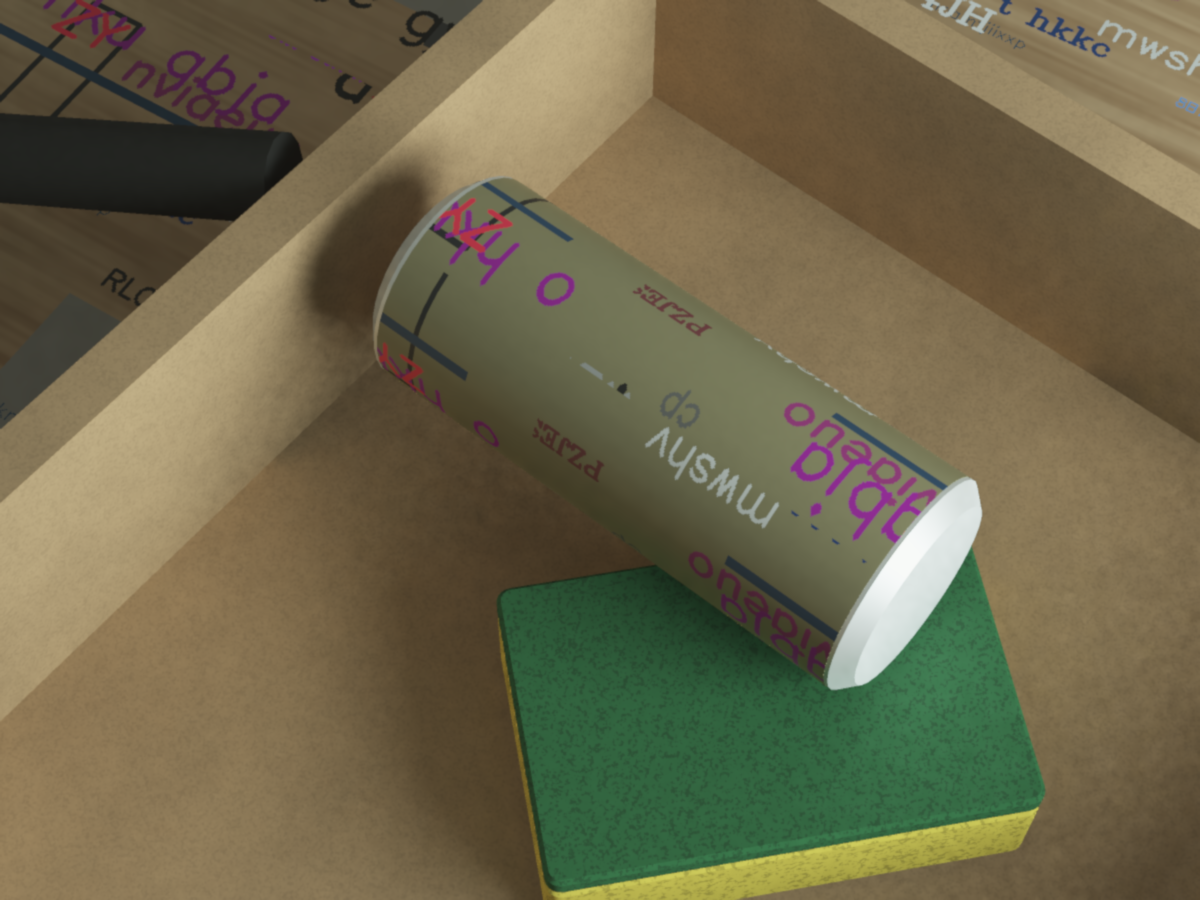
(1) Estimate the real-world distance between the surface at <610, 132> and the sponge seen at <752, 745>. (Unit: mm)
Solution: Approximately 196 millimetres.
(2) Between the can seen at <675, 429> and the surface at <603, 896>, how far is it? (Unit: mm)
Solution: Approximately 101 millimetres.
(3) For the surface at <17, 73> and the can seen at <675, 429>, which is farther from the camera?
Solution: The surface at <17, 73>.
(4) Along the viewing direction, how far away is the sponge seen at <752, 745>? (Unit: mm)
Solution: Approximately 463 millimetres.
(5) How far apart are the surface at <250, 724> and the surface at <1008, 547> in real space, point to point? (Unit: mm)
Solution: Approximately 186 millimetres.
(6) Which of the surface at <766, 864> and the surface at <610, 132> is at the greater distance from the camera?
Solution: The surface at <610, 132>.
